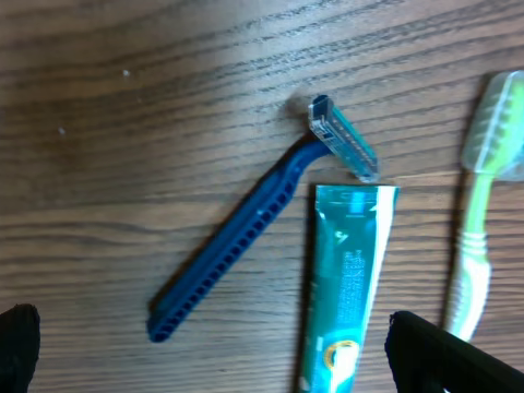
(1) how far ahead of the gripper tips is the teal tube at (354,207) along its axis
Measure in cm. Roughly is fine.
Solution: Something like 5 cm.
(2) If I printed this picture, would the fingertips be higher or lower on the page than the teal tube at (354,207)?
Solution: In the picture, the fingertips appear lower than the teal tube at (354,207).
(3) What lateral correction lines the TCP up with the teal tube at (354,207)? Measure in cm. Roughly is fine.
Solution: Just about 5 cm right.
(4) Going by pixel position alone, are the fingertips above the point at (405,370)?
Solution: Yes.
